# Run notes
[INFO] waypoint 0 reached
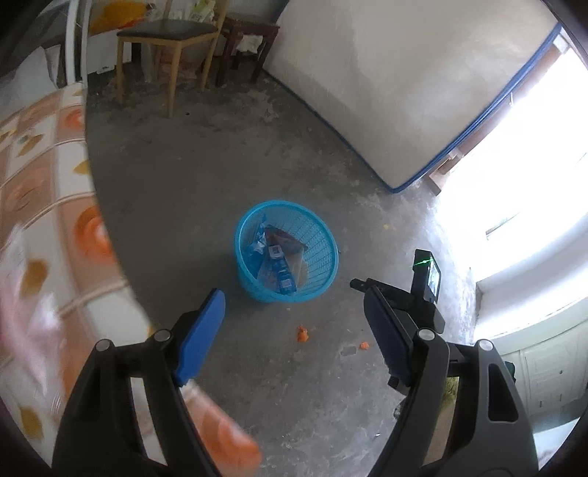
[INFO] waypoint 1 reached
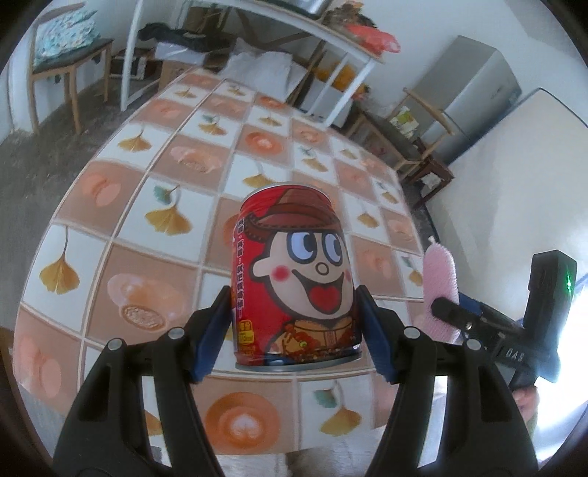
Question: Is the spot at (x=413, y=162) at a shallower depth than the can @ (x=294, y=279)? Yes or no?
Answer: no

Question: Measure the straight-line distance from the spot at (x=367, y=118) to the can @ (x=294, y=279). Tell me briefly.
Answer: About 1284 millimetres, straight-line.

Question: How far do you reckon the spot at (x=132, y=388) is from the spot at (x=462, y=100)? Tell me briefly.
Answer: Straight line: 2193 millimetres.

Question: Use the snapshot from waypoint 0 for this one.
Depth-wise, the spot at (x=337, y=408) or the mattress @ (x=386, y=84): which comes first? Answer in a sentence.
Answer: The spot at (x=337, y=408) is closer.

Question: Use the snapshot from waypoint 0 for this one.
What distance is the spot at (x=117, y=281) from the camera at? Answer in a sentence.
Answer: That's 131 millimetres.

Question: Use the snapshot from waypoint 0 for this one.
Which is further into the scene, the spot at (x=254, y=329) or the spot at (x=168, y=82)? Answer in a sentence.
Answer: The spot at (x=168, y=82) is more distant.

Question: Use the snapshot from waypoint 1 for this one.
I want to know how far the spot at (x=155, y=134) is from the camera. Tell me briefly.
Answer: Estimated at 265 millimetres.

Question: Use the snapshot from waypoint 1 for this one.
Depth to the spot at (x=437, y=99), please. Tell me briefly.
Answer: Roughly 1430 millimetres.

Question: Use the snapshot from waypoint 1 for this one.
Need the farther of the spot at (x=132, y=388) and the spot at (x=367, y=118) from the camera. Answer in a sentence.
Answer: The spot at (x=367, y=118) is the more distant one.

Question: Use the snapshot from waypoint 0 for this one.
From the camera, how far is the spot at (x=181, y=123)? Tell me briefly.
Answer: Roughly 840 millimetres.

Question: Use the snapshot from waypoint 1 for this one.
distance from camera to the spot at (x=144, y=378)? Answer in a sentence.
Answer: Its depth is about 123 millimetres.

